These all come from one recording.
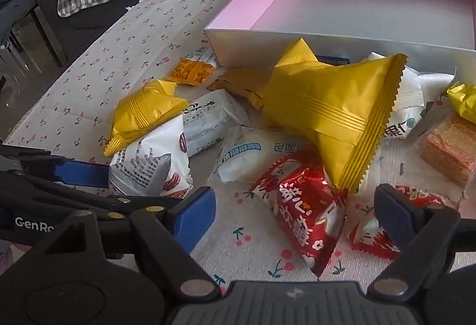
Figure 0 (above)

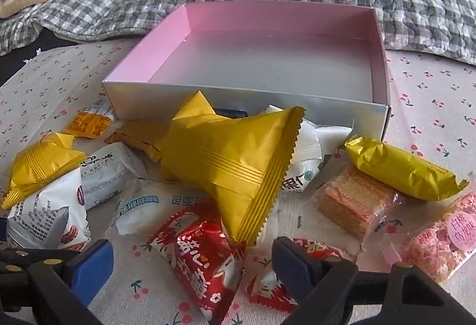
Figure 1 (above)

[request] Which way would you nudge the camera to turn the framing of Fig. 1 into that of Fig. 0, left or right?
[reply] left
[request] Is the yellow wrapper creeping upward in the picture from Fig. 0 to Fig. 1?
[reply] no
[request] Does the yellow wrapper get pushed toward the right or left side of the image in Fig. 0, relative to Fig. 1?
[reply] right
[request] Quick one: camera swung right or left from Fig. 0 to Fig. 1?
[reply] right
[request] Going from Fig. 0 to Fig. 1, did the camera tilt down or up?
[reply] up
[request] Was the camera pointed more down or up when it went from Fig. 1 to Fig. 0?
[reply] down
